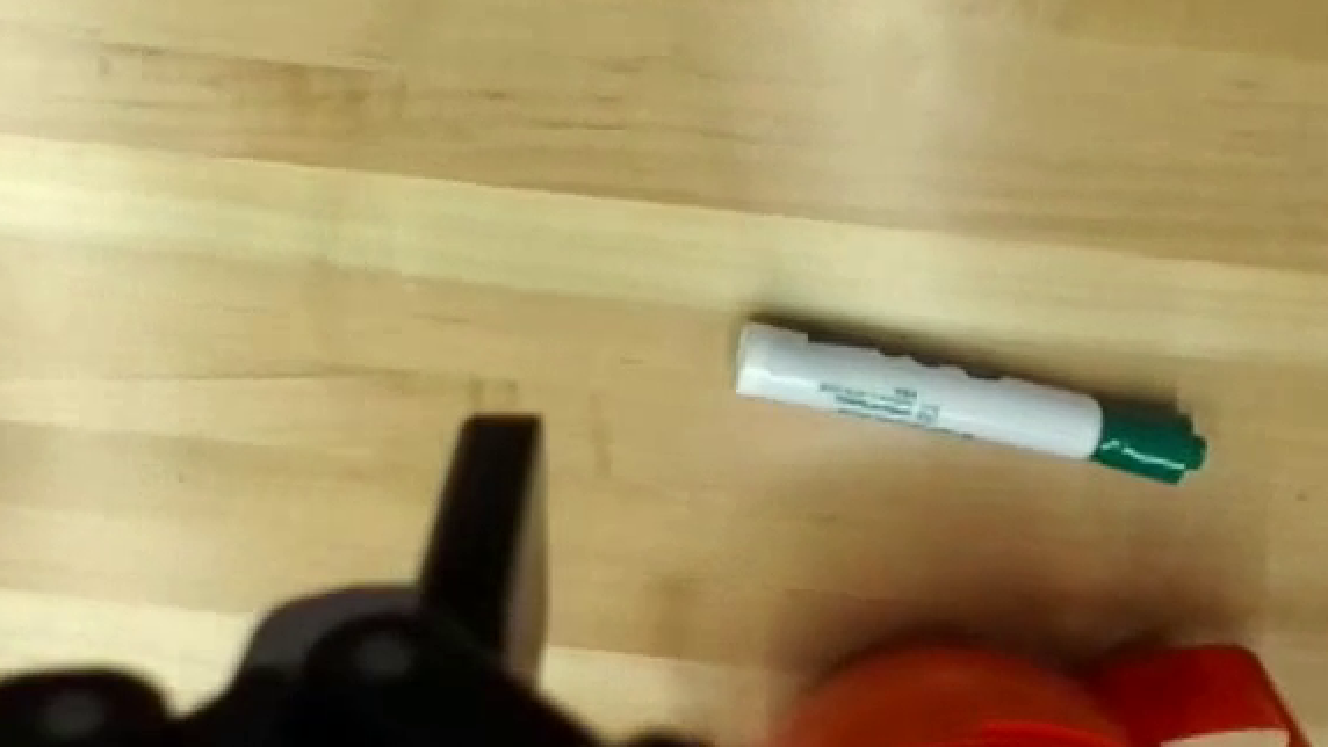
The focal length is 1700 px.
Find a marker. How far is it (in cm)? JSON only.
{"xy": [878, 386], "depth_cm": 41.8}
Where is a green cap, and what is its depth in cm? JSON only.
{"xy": [1148, 432], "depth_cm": 42.2}
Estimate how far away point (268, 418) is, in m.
0.448
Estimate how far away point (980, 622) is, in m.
0.463
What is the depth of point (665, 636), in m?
0.468
